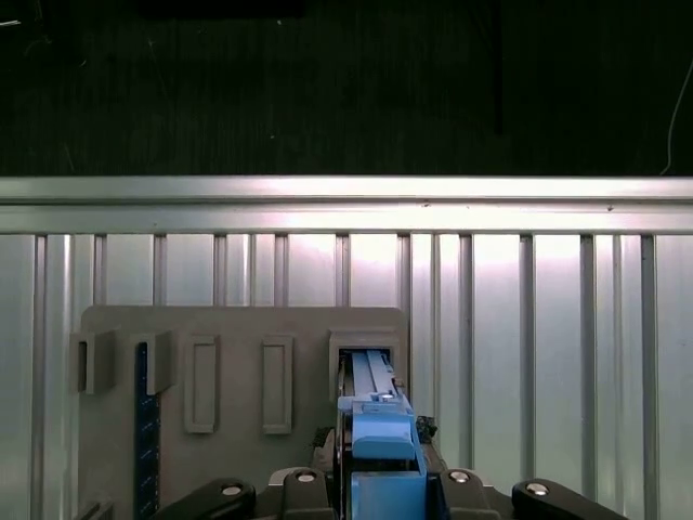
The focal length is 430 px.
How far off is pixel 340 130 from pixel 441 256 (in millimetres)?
896

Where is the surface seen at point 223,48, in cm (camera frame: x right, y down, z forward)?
(-32.1, -56.5, 110.9)

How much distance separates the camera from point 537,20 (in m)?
1.11

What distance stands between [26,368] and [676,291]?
1.399ft

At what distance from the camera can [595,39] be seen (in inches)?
43.80

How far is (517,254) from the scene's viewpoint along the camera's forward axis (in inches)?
10.96

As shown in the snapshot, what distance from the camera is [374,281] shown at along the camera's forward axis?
0.28m

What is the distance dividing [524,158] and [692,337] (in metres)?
0.91

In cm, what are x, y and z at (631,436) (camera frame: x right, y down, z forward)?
(18.5, 11.1, 27.4)

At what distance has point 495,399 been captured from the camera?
27.6cm

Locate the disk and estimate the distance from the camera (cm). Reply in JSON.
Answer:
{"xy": [374, 429], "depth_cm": 12.6}

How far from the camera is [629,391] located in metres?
0.28

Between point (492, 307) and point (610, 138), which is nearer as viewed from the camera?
point (492, 307)

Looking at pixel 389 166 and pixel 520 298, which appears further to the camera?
pixel 389 166

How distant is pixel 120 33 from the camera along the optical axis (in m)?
1.11

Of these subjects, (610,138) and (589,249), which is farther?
(610,138)

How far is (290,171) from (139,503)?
0.94 m

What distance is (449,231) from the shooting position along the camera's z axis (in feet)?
0.92
